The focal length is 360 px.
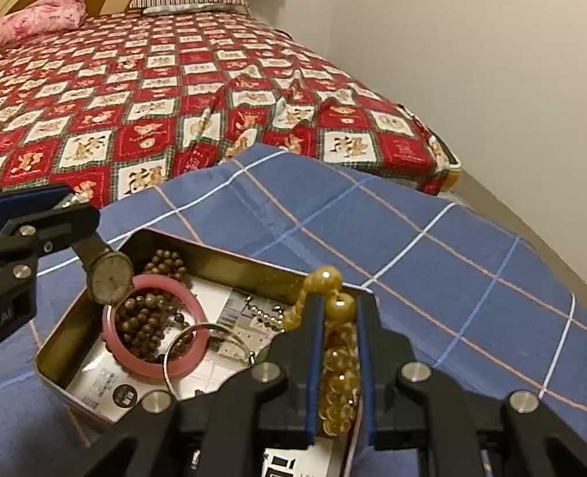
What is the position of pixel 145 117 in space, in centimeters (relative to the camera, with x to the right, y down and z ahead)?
(-23.4, -18.1, 49.2)

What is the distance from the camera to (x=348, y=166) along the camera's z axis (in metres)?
0.472

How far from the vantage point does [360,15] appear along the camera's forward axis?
73.06 inches

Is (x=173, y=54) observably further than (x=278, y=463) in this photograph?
Yes

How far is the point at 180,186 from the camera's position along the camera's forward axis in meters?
0.378

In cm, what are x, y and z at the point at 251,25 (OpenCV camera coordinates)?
(-20.5, -89.6, 130.3)

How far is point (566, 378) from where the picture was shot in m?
0.224

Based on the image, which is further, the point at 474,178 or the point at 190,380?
the point at 474,178

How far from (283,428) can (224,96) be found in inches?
22.90

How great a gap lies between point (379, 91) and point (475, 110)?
724 millimetres

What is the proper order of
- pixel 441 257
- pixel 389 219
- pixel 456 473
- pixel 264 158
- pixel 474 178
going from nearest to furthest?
1. pixel 456 473
2. pixel 441 257
3. pixel 389 219
4. pixel 264 158
5. pixel 474 178

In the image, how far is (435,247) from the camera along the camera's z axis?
0.345m

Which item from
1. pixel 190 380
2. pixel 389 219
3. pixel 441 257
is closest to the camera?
pixel 190 380

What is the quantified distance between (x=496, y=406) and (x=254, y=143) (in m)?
0.398

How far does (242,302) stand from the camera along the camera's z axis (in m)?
0.284

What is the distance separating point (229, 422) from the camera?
63 millimetres

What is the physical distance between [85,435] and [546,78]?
4.863ft

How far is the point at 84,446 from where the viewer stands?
177 mm

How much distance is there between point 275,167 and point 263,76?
1.390ft

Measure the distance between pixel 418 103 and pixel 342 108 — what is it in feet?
4.190

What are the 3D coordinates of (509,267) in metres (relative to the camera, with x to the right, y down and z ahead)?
(0.226, 0.034, 0.324)

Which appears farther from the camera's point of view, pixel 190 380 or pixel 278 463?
pixel 190 380

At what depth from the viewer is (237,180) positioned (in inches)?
14.91
